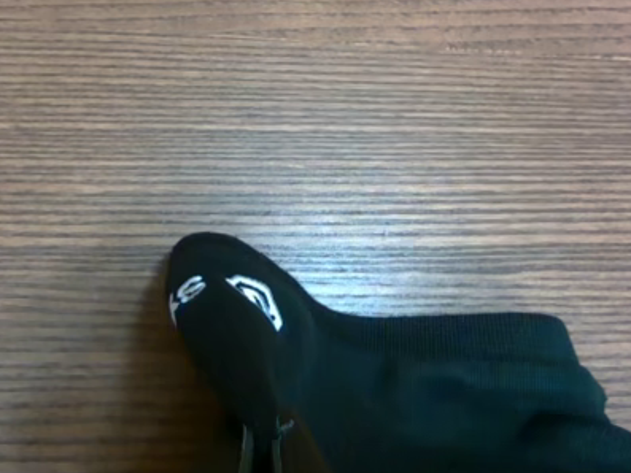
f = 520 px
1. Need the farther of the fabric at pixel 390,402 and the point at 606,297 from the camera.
the point at 606,297
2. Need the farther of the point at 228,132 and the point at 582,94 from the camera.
the point at 582,94
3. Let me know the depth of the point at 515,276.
20 cm
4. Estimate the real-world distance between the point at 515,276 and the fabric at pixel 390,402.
7 cm
